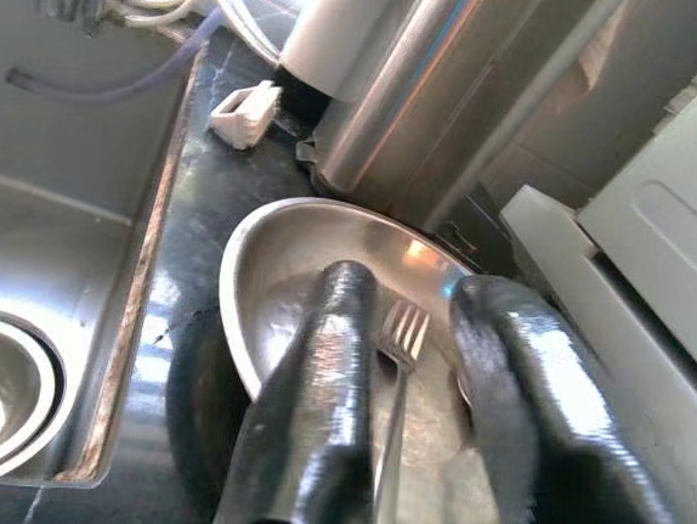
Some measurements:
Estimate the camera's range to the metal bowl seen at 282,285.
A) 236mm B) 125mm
A

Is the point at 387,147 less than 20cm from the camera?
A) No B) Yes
A

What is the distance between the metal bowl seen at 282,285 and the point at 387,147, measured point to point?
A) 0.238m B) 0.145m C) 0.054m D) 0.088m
B

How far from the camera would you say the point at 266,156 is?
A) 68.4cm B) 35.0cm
B

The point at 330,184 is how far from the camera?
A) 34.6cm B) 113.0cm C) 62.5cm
A

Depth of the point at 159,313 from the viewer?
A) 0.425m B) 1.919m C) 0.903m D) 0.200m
D

